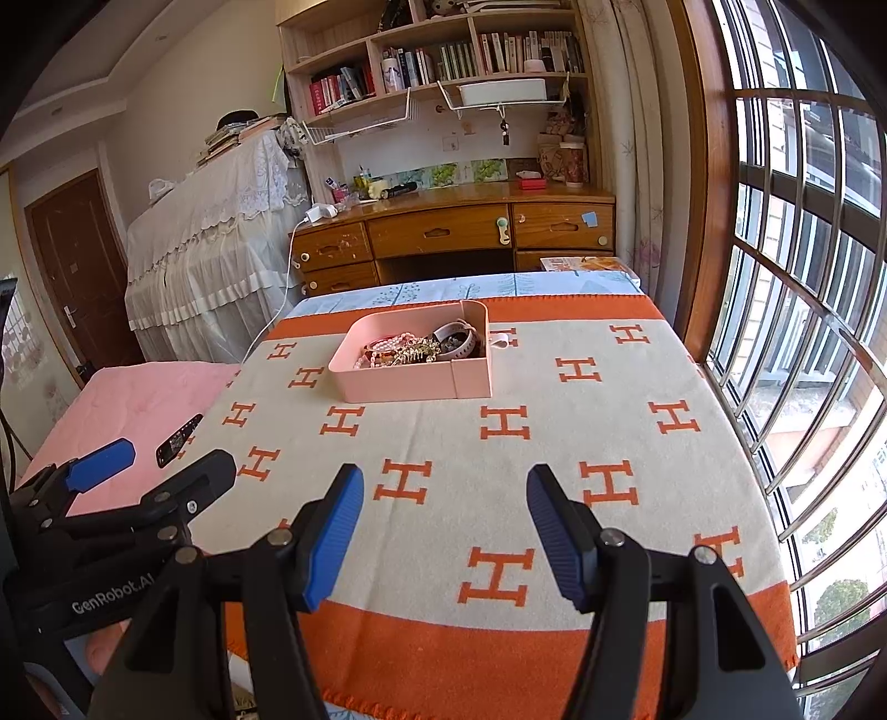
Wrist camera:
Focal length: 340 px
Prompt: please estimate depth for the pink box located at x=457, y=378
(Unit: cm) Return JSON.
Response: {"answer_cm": 33.7}

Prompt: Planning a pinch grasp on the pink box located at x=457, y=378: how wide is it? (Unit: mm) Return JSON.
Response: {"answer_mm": 183}

